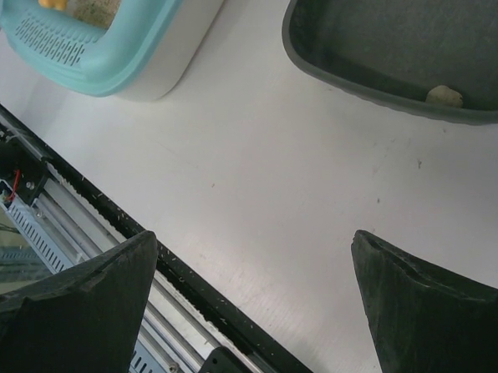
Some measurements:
The distance separating the litter box seen at (134, 60) from the fingertips is 31 cm.
